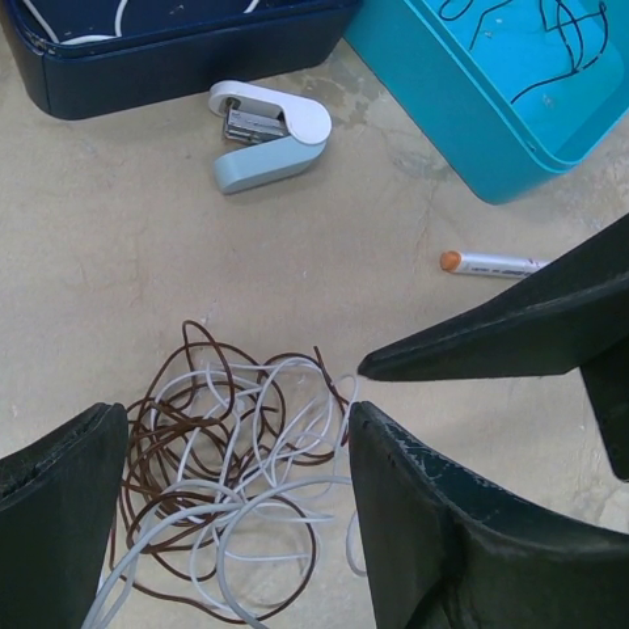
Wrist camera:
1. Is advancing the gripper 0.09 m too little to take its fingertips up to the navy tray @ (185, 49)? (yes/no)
yes
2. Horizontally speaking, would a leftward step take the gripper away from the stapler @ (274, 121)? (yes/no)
yes
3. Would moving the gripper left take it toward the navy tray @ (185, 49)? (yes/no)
yes
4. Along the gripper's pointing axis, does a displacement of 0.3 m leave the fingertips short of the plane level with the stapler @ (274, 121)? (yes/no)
no
